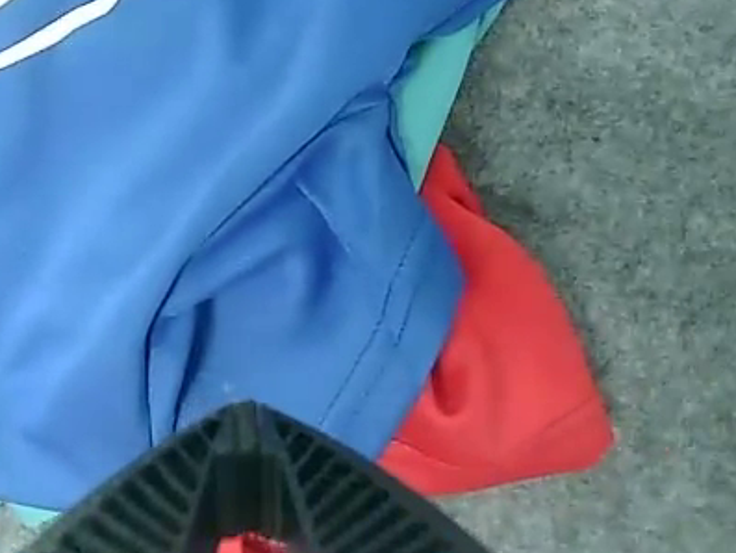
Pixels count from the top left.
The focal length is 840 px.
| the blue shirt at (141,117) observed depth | 20.9 cm |
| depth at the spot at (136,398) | 20.4 cm |
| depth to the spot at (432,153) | 22.1 cm |
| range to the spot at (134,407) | 20.4 cm |
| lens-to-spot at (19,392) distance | 21.6 cm |
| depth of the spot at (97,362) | 20.1 cm |
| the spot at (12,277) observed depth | 21.7 cm |
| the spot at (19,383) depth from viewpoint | 21.6 cm |
